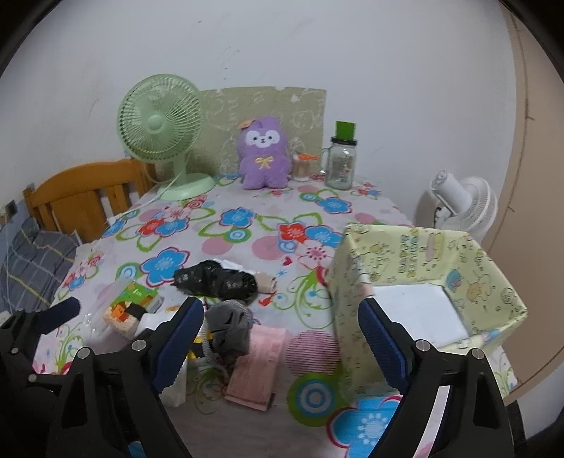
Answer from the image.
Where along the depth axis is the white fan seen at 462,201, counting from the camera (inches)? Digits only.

21.7

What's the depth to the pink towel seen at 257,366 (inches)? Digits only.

7.2

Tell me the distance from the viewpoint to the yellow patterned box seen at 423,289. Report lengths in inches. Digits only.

10.0

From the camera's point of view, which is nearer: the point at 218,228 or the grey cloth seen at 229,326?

grey cloth seen at 229,326

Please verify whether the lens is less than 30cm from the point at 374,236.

Yes

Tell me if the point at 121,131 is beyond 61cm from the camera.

No

